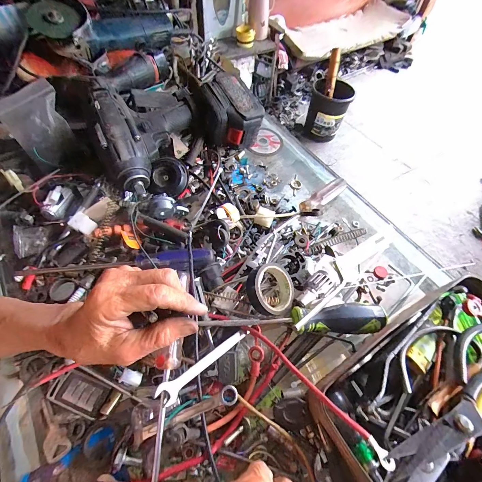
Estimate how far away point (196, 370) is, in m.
0.257
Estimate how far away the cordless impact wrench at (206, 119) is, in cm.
42.1
